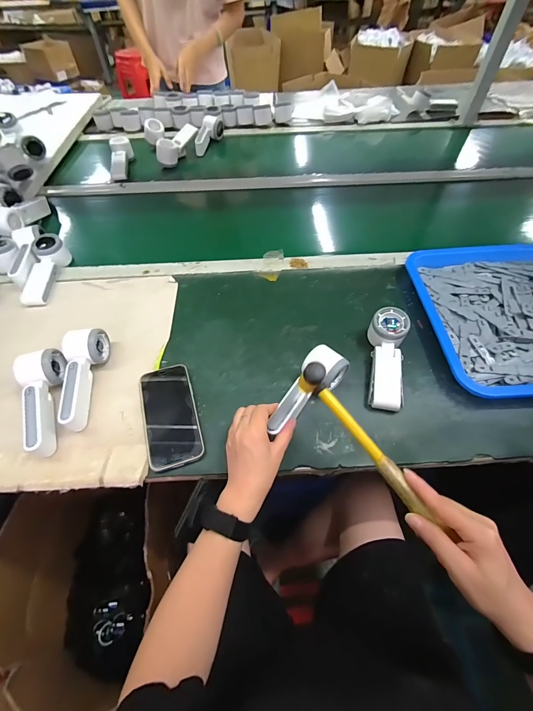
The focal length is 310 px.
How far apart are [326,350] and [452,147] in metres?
1.139

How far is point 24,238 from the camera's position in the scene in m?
0.687

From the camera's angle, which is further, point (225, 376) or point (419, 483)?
point (225, 376)

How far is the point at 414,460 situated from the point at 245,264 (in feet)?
1.585

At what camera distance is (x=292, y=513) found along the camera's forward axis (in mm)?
783

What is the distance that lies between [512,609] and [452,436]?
221 mm

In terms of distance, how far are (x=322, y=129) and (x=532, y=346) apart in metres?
1.073

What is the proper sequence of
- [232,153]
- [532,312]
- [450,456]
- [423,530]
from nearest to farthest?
[423,530]
[450,456]
[532,312]
[232,153]

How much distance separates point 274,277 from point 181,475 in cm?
41.3

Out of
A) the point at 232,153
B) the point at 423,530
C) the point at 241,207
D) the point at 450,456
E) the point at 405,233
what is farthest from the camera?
the point at 241,207

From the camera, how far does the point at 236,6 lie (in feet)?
3.874

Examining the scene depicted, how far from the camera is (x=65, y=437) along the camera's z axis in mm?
465

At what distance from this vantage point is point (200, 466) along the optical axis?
0.436 meters

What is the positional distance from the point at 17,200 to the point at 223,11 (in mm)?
1114

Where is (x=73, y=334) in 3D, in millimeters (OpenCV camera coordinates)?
(-318, -34, 513)

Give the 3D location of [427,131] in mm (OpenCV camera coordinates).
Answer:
(574, -800, 1112)

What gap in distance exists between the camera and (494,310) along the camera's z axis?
560mm

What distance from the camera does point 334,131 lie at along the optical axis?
1.154 meters

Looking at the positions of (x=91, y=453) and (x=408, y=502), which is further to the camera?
(x=91, y=453)

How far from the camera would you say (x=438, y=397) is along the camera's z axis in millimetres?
490

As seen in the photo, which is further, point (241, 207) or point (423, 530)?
point (241, 207)

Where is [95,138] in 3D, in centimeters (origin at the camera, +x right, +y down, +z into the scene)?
(-61.2, -77.9, 111.6)

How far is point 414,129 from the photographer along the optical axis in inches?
43.92
